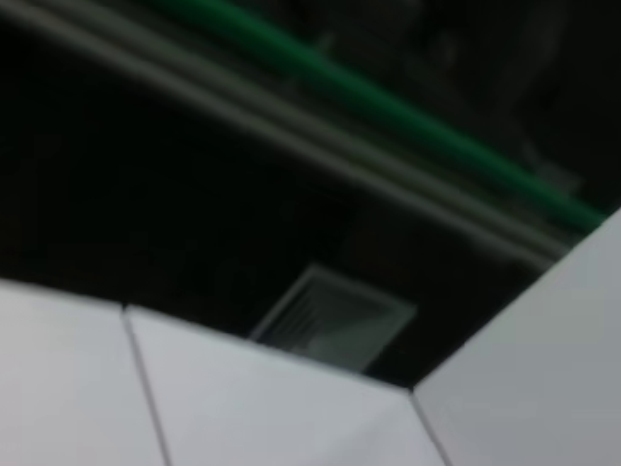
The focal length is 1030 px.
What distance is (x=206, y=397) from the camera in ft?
2.977

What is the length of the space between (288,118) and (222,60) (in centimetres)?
21.0

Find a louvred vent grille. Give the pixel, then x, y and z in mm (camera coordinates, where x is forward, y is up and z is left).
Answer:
[320, 313], at (3128, -244, -31)

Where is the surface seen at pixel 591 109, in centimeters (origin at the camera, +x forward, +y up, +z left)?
(324.7, 39.1, -88.8)

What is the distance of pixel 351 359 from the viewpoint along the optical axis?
3301mm

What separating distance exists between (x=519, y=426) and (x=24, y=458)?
51.2cm

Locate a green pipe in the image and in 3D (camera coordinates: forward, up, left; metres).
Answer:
[201, 2], at (2.222, 0.496, 0.233)

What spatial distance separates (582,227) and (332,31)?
1.058 metres

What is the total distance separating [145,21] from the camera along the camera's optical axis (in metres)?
2.188

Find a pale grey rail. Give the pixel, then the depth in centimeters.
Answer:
[150,70], 220.1 centimeters

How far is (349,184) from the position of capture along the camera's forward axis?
2.843 metres

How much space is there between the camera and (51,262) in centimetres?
276.4

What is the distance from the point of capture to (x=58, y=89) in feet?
7.956

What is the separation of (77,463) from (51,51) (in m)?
1.752

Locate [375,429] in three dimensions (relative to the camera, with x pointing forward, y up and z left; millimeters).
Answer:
(1028, -194, -64)

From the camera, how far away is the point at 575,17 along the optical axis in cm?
299.5

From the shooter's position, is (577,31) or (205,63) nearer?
(205,63)

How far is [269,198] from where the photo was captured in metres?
2.820
